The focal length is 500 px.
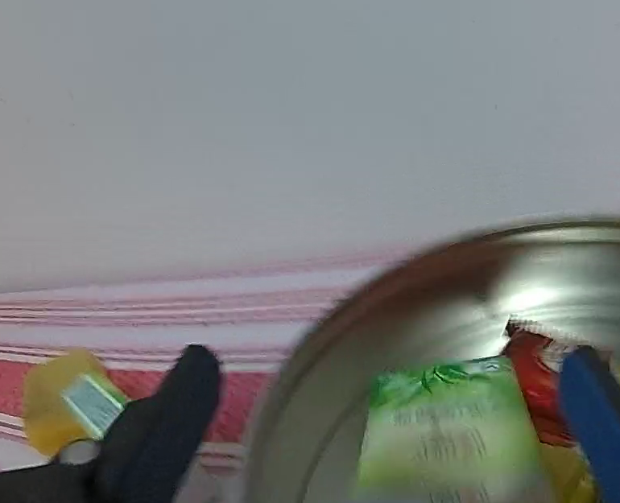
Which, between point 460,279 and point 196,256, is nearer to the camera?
point 460,279

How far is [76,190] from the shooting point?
13.04 inches

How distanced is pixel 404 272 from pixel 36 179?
10.99 inches

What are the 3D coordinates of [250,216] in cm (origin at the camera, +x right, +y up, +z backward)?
(-4.1, 2.3, -33.5)

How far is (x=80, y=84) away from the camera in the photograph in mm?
287

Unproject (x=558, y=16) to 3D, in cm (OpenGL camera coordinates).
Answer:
(14.7, 14.2, -24.9)

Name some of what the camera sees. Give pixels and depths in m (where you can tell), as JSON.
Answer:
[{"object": "red wrapper", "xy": [532, 372]}, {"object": "yellow packet", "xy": [68, 402]}, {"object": "green pack", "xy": [448, 443]}, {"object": "round metal tin", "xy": [278, 435], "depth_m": 0.180}]

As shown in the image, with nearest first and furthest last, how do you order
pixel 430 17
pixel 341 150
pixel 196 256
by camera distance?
1. pixel 430 17
2. pixel 341 150
3. pixel 196 256

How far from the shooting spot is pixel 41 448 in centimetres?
19.4

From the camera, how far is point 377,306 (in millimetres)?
210

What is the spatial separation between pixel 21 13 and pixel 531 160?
1.171 feet

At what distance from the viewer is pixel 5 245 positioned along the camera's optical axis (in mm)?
364

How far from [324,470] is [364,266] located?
0.494ft

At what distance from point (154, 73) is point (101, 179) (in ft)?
0.287

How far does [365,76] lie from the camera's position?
279 mm

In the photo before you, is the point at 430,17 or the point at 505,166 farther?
the point at 505,166

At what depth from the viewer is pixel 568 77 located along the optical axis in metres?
0.271

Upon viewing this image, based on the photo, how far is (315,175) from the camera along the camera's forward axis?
1.038ft
